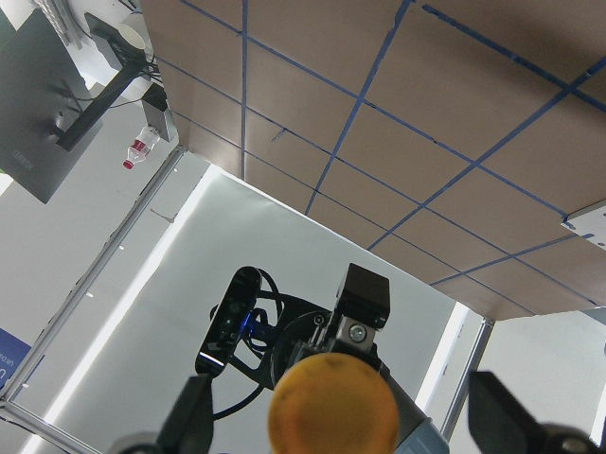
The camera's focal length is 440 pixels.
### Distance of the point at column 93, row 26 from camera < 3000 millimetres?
yes

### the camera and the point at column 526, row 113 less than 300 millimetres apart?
no

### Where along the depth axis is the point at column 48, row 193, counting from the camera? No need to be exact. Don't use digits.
one thousand two hundred sixty-two millimetres

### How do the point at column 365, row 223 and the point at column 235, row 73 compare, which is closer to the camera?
the point at column 235, row 73

